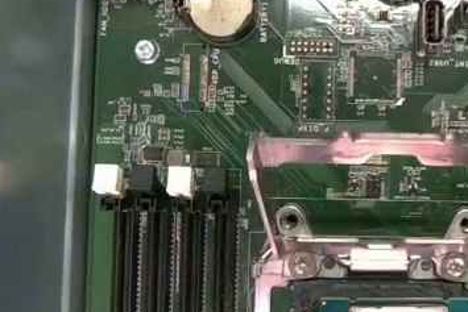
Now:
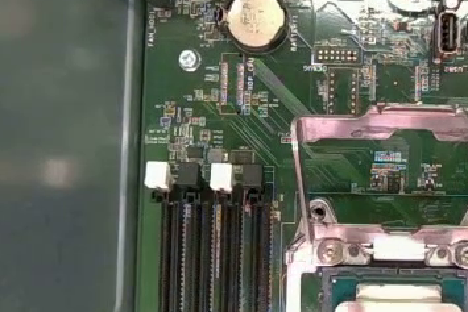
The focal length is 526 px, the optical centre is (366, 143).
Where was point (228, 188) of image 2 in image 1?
[188, 194]
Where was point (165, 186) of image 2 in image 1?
[116, 192]
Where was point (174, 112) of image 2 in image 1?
[130, 109]
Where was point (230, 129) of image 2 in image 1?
[192, 128]
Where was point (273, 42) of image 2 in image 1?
[240, 32]
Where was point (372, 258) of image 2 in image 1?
[349, 270]
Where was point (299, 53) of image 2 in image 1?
[270, 44]
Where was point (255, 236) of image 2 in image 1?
[219, 246]
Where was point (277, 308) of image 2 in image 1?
out of view
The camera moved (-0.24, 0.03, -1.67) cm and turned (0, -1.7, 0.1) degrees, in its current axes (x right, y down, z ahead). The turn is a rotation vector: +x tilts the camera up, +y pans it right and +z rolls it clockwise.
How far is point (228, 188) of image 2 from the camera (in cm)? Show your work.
Match in image 1: (188, 194)
Lens distortion: small
With the camera's turn undone = (188, 194) rotated by (0, 1.7, -0.1) degrees = (205, 194)
Shift in x = 205 - 228 = -23 px
Pixels from centre = 205 - 366 = -161 px
Depth = (focal length · move right - pixels from centre · move ahead) / shift = (526 · (-0.24) - (-161) · (-1.67)) / (-23) = (-126.24 - 268.87) / (-23) = -395.11 / (-23) = 17.2 cm
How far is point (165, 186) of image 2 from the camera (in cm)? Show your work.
Match in image 1: (116, 192)
Lens distortion: small
With the camera's turn undone = (116, 192) rotated by (0, 1.7, -0.1) degrees = (135, 192)
Shift in x = 135 - 165 = -30 px
Pixels from centre = 135 - 366 = -231 px
Depth = (focal length · move right - pixels from centre · move ahead) / shift = (526 · (-0.24) - (-231) · (-1.67)) / (-30) = (-126.24 - 385.77) / (-30) = -512.01 / (-30) = 17.1 cm
